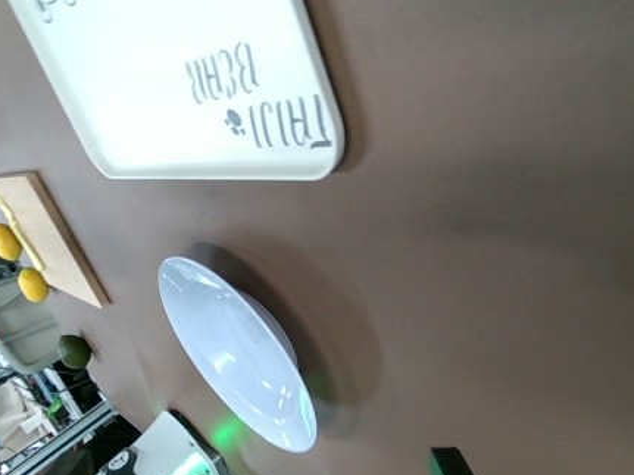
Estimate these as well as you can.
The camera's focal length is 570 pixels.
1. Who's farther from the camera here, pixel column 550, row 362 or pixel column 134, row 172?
pixel column 134, row 172
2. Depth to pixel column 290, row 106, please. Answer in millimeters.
about 337 mm
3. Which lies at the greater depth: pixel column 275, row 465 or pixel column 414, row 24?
pixel column 275, row 465
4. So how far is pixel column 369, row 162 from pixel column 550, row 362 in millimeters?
about 143 mm
